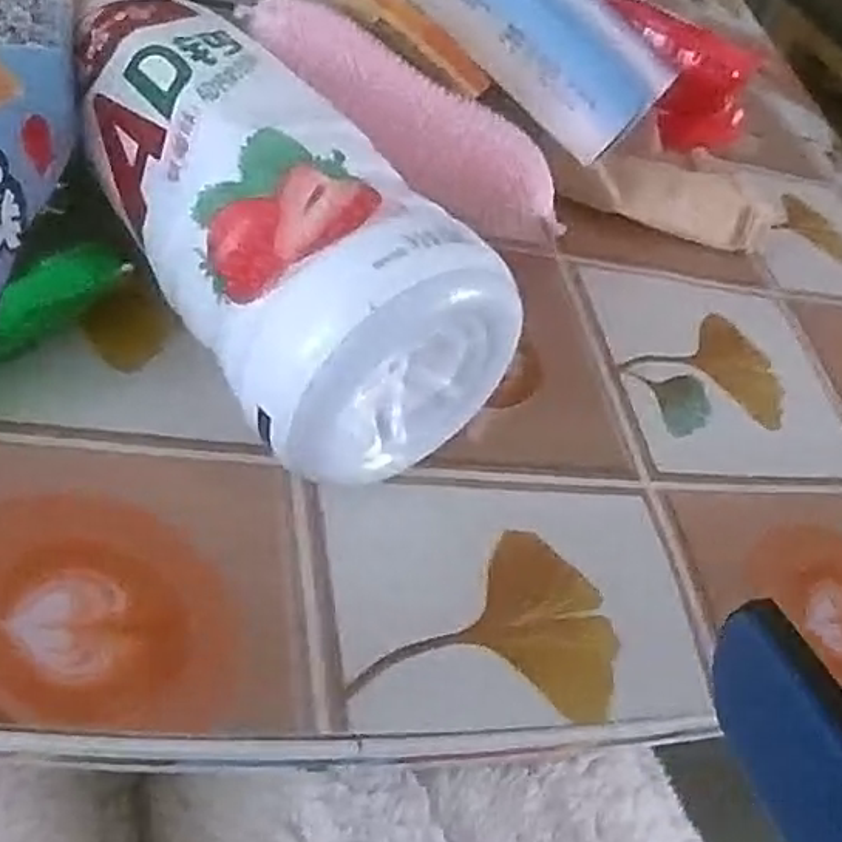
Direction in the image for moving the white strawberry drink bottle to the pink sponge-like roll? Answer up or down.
up
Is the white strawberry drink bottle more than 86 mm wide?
no
